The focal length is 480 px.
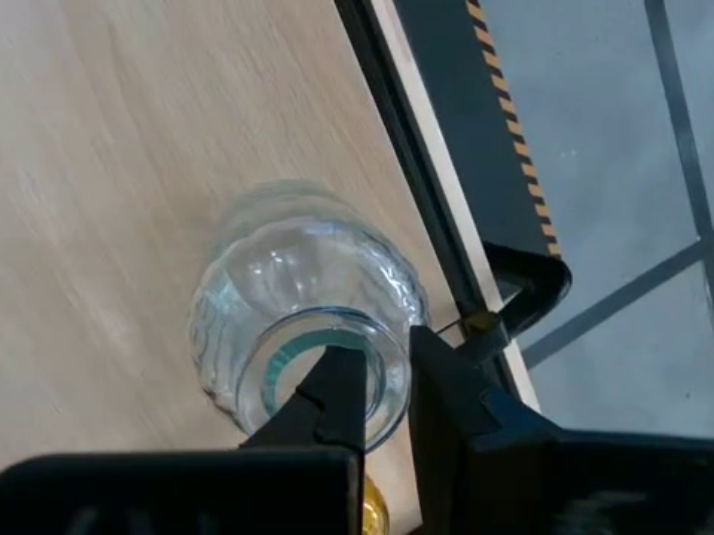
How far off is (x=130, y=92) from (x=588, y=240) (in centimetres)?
153.2

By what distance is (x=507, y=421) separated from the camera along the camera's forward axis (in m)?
0.066

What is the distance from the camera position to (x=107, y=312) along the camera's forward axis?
0.554 ft

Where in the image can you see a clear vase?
[298, 335]

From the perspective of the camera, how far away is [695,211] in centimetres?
161.4

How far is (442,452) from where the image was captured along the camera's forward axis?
0.218 ft

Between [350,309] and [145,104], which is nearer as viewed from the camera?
[350,309]

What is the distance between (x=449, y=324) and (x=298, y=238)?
0.113 meters

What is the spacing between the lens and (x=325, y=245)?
0.397 ft

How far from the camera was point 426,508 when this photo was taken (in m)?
0.076

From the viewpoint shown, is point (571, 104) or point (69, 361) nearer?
point (69, 361)

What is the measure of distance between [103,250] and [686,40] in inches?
72.34

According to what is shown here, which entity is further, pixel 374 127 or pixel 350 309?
pixel 374 127

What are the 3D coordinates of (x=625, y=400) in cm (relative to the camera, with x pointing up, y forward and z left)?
(-44.5, 164.0, -89.5)

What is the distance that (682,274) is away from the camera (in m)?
1.638

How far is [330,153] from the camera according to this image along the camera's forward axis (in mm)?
187

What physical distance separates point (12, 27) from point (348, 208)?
127mm

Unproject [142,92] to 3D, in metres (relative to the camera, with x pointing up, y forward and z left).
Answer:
(0.060, 0.162, 0.074)
